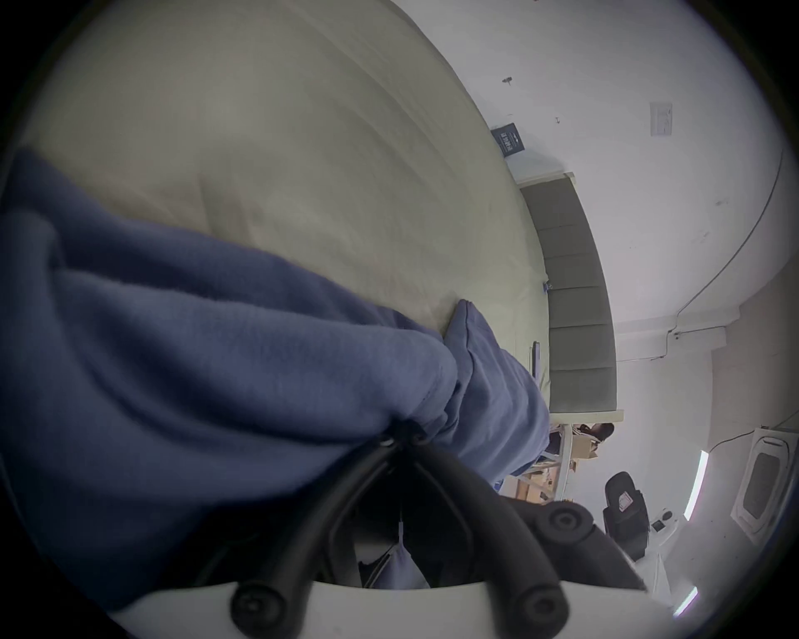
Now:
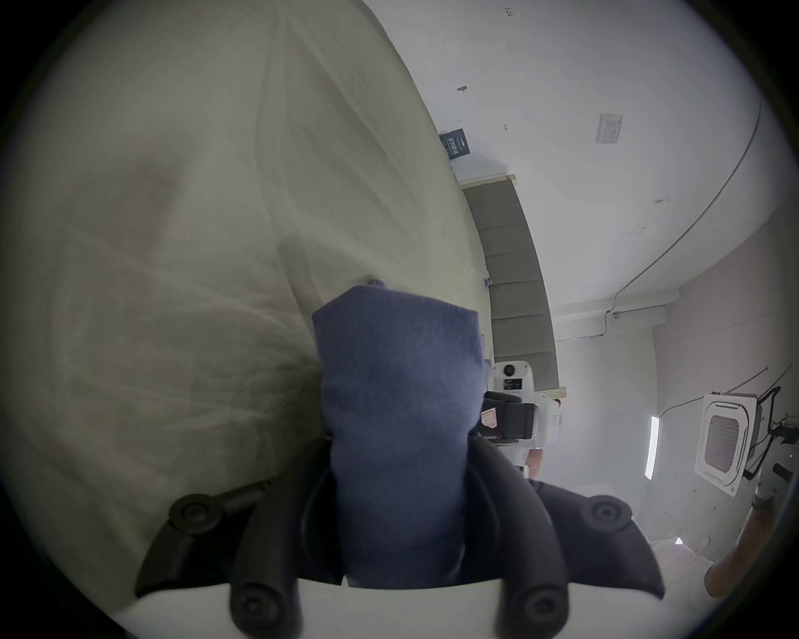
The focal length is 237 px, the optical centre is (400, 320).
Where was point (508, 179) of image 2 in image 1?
[567, 177]
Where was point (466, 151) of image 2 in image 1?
[520, 147]
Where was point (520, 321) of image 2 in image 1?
[580, 331]
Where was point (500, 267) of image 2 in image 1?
[560, 271]
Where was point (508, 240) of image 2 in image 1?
[569, 241]
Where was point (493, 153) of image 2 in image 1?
[548, 149]
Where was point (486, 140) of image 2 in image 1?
[540, 136]
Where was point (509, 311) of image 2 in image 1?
[569, 319]
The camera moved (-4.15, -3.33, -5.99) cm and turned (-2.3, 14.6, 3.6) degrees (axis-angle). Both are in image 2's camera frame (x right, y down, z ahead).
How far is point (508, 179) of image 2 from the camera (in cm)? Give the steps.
Same point in image 1: (567, 177)
Lens distortion: too large to triangulate
Depth ≈ 110.9 cm
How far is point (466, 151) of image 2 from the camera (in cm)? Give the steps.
Same point in image 1: (520, 147)
Lens distortion: too large to triangulate
Depth ≈ 102.5 cm
